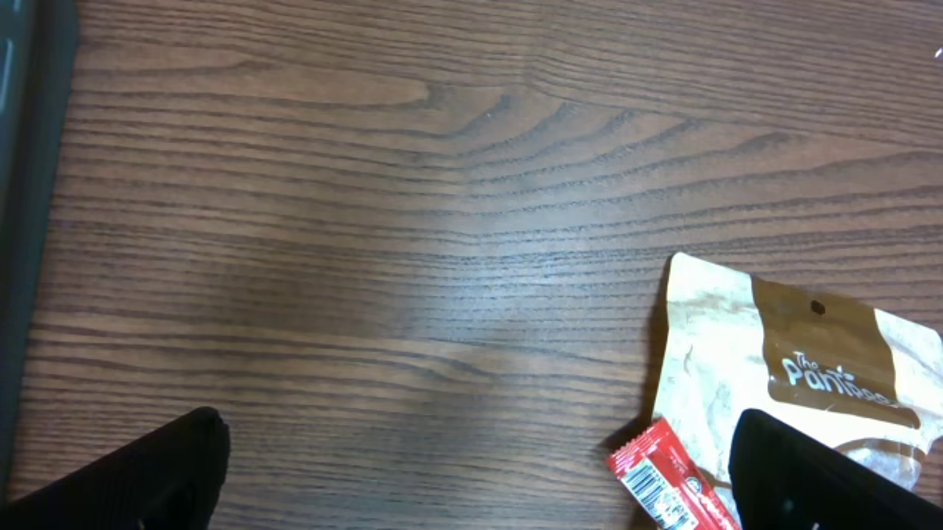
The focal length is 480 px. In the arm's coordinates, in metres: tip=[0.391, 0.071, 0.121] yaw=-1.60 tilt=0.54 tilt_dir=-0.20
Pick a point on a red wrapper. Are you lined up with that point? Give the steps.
Red wrapper: at (653, 465)
Going straight down, the gripper lands at: (442, 360)
Gap right in the picture: about 0.094 m
Gap up in the picture: about -0.045 m
Picture right, in the arm's axes = (cos(yaw), sin(yaw)) = (cos(-1.60), sin(-1.60)) = (-0.029, -1.000)
Picture up, in the arm's axes = (-sin(yaw), cos(yaw)) = (1.000, -0.029)
Move = gap right * picture right + gap up * picture up = 0.094 * (-0.029, -1.000) + (-0.045) * (1.000, -0.029) = (-0.048, -0.093) m
Goal = tip + move = (0.391, 0.071) + (-0.048, -0.093) = (0.343, -0.022) m
Distance to move = sqrt((-0.048)^2 + (-0.093)^2) = 0.105 m
Lined up (within 0.02 m)? 0.105 >= 0.02, so no
